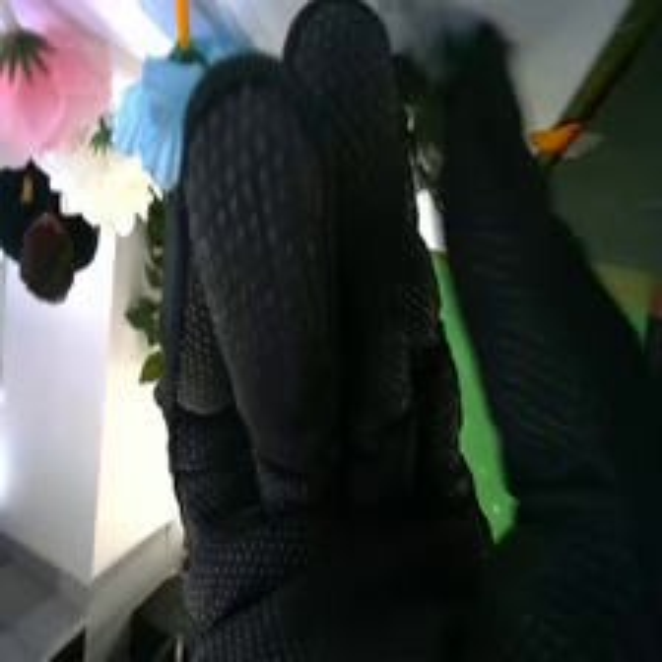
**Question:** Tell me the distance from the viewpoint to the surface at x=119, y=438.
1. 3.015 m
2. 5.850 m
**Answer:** 1. 3.015 m

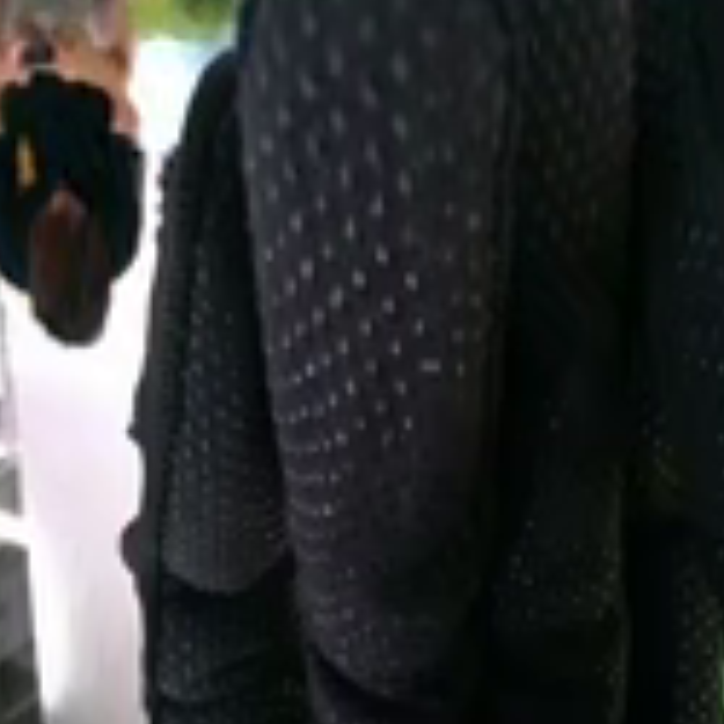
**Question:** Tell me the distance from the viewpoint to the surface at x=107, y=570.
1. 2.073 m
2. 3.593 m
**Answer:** 2. 3.593 m

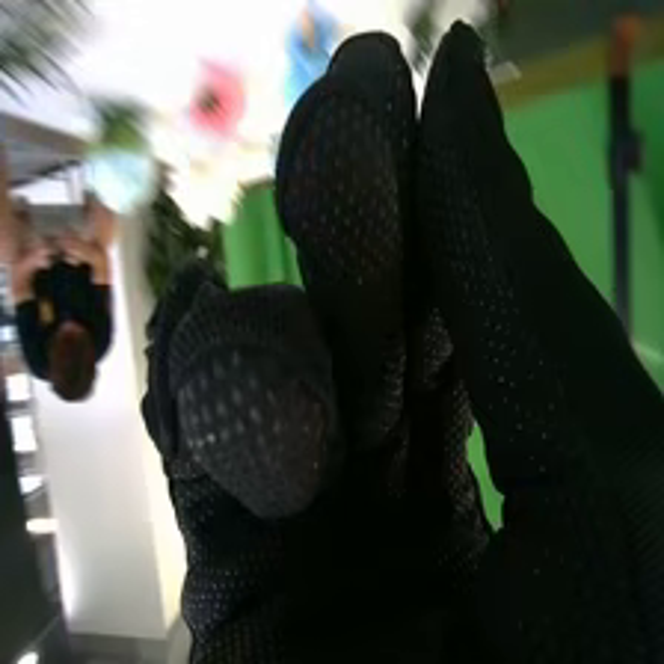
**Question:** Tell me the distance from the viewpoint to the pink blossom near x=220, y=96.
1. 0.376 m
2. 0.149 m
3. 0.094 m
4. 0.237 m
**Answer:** 4. 0.237 m

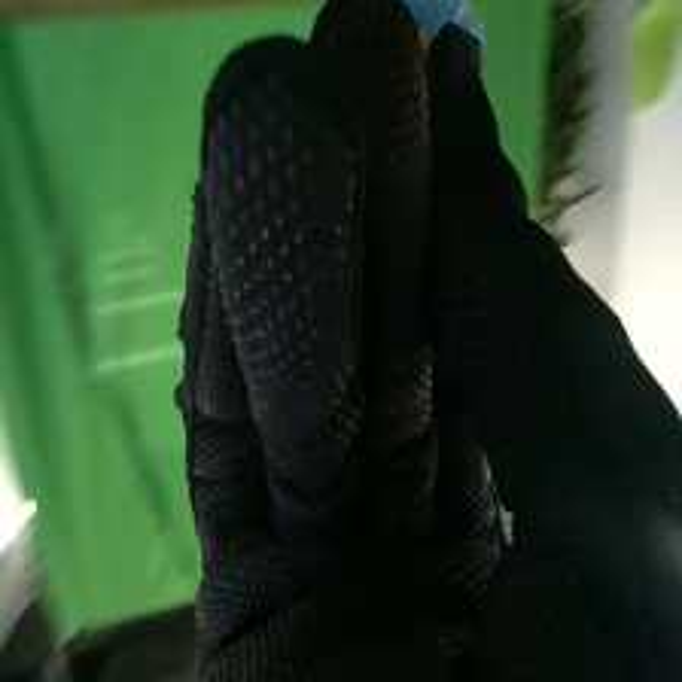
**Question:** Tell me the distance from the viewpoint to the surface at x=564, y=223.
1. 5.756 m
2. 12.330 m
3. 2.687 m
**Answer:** 3. 2.687 m

